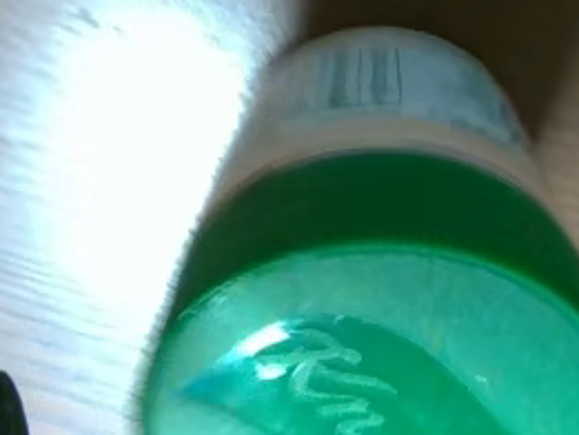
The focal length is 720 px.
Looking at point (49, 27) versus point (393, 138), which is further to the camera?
point (49, 27)

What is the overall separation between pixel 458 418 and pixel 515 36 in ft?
0.296

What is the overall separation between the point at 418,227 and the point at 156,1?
0.310 ft

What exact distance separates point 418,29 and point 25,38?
86 millimetres

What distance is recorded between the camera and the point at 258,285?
86mm

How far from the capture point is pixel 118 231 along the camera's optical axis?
186 mm

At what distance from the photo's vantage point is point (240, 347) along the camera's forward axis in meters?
0.090

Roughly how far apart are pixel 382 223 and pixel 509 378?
2.6cm

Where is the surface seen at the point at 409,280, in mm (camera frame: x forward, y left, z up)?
(84, -14, -7)

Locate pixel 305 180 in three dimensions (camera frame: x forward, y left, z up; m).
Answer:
(0.094, -0.002, 0.005)

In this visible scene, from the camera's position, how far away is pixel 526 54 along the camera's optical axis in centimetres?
15.1

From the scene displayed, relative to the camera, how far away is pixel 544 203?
102mm

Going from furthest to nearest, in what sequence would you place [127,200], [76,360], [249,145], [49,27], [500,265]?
[76,360] > [127,200] > [49,27] > [249,145] > [500,265]

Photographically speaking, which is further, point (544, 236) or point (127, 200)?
point (127, 200)

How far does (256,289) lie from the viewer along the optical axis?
3.39 inches

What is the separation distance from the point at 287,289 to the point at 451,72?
0.065 meters

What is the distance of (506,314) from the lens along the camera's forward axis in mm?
85

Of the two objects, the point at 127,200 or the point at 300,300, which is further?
the point at 127,200

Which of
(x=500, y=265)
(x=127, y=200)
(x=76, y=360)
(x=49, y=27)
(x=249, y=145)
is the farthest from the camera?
(x=76, y=360)

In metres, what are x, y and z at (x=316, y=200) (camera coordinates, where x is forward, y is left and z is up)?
(0.090, -0.004, 0.002)

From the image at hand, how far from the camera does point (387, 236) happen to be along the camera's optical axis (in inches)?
3.30

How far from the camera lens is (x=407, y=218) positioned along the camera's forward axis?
86 mm

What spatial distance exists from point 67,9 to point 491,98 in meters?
0.092
